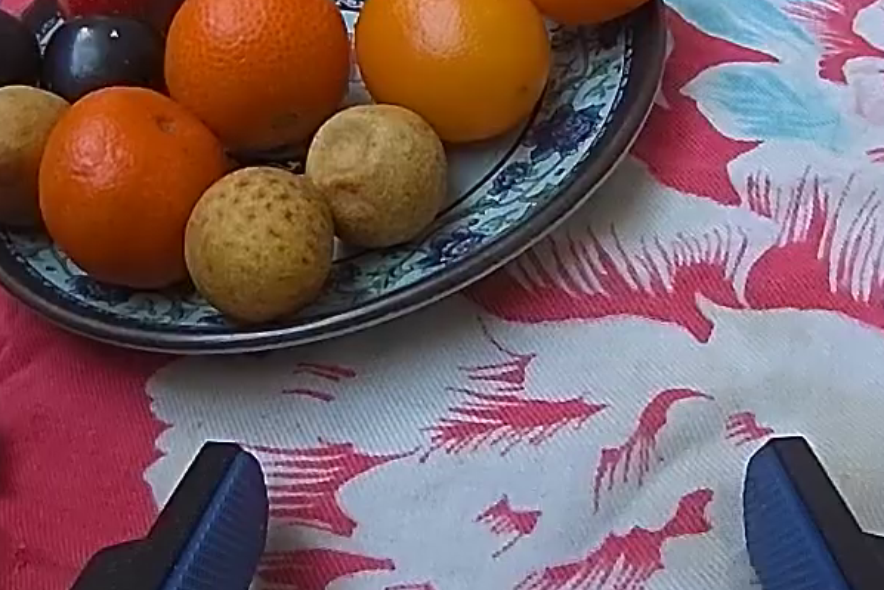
Would turning the camera right swing it away from or toward the small tan fruit @ [256, 231]?
=> Away from.
If the blue patterned plate @ [609, 85] were pushed to the left in the image, would it end up nearer the photo's centre?
=> Yes.
If you had to point to where the blue patterned plate @ [609, 85] isn't, would you point right or left of centre?
=> Left.
